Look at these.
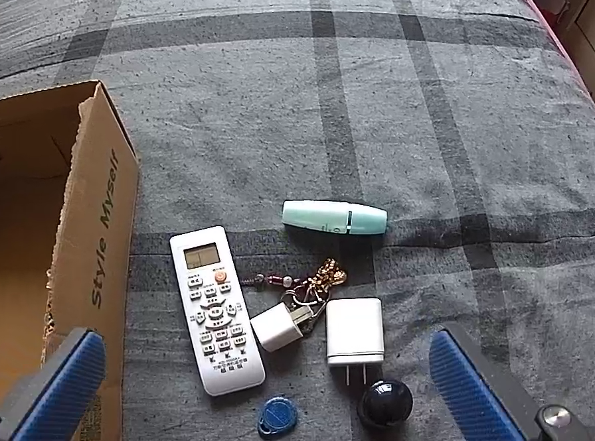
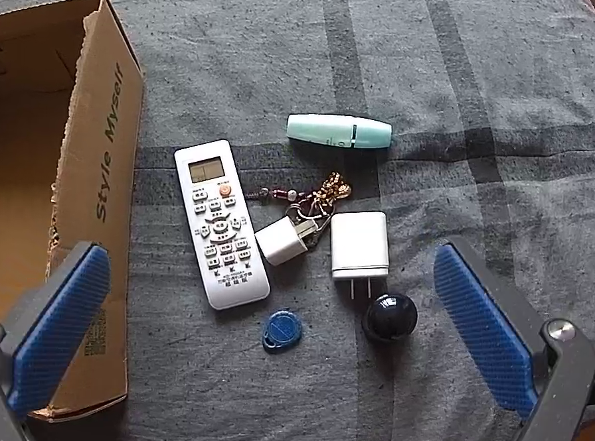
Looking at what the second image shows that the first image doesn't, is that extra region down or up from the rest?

down

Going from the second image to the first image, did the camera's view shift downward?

no

